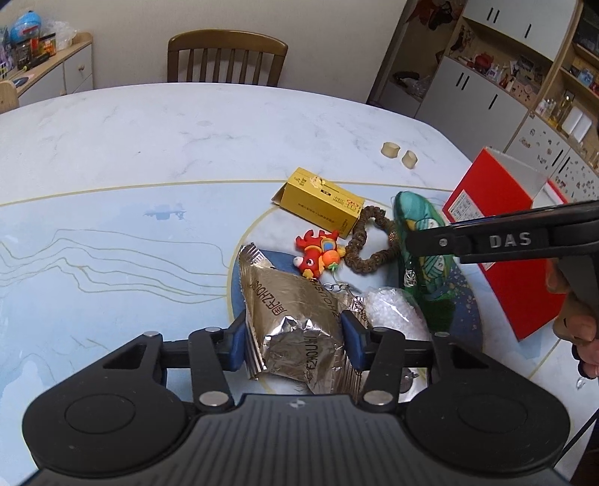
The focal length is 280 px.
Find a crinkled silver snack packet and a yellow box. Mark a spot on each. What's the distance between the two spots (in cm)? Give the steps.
Crinkled silver snack packet: at (294, 335), depth ≈ 12.5 cm
Yellow box: at (309, 196), depth ≈ 24.3 cm
Offset in the image plane ≈ 8.6 cm
Depth offset = 24.3 − 12.5 = 11.8 cm
Total distance = √(offset in the image plane² + depth offset²) = √(8.6² + 11.8²) = 14.6 cm
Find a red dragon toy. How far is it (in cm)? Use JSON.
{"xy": [323, 254], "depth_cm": 22.7}
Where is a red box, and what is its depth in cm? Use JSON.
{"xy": [498, 184], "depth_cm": 25.7}
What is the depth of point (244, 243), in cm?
22.9
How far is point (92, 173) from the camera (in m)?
0.235
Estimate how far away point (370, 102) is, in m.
2.748
